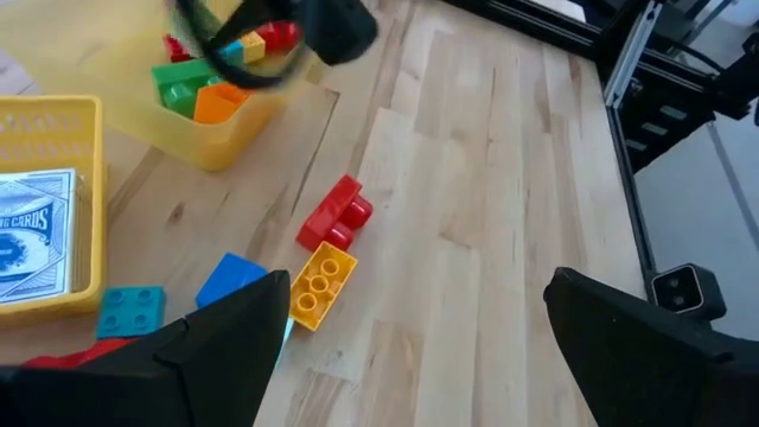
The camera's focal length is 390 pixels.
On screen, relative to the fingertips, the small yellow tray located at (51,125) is higher.
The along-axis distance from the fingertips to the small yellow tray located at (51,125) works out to 0.178 m.
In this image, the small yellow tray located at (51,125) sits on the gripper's left.
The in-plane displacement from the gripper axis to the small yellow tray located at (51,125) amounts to 0.246 m left and 0.025 m up.
